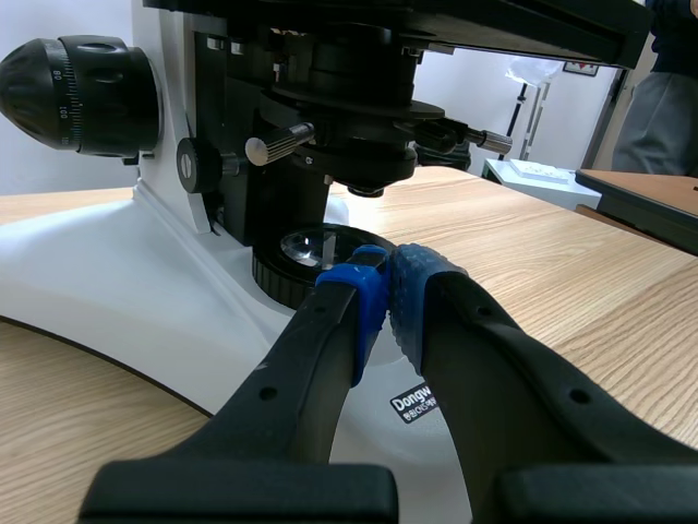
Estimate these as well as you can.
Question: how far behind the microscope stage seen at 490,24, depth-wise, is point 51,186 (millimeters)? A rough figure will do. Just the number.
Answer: 1042

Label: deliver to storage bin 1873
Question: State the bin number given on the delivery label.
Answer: Bin 1873

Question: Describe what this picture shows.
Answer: A gripper with blue-tipped fingers is in front of a white and black microscope on a light wood-grain table, with part of a person in the background.

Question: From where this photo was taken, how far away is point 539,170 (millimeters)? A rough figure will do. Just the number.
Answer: 1753

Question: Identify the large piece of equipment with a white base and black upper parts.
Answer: It is a microscope.

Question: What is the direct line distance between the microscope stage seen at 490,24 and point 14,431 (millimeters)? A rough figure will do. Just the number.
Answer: 227

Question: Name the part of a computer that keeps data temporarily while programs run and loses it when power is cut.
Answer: RAM

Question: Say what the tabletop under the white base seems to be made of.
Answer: It seems to be made of wood or a wood-look laminate with a light grain.

